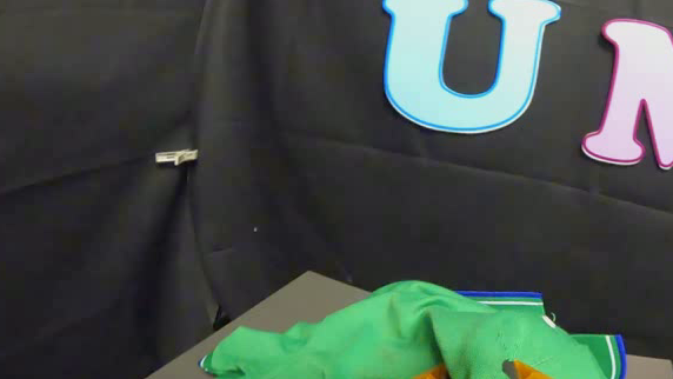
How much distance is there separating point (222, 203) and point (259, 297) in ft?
1.05

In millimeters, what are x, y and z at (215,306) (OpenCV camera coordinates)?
(-389, 373, 1041)

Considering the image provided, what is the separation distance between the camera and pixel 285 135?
87.8 centimetres

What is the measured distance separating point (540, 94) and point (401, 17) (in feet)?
1.06

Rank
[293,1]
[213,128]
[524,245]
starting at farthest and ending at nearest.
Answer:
[213,128] > [293,1] > [524,245]

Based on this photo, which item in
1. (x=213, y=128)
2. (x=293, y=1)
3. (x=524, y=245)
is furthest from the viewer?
(x=213, y=128)

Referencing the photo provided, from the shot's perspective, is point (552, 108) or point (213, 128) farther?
point (213, 128)

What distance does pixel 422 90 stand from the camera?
687 millimetres

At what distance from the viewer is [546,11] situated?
1.744ft

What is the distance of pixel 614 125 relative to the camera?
52.3cm

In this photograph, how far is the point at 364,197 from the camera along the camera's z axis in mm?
816

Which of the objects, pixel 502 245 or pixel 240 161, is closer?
pixel 502 245

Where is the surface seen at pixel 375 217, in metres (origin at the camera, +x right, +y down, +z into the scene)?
(0.085, 0.068, 0.816)

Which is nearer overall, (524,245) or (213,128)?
(524,245)

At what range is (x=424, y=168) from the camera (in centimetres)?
72.9

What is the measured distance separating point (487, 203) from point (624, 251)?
300 mm

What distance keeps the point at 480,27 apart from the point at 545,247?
1.671ft

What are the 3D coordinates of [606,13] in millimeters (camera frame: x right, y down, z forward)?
(432, -379, 474)

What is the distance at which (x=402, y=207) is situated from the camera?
2.549 feet

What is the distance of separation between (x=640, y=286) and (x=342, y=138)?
2.375 feet

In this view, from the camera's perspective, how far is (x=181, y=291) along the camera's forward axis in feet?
3.13

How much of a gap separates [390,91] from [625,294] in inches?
26.99

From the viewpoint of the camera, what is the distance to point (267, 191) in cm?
95.5
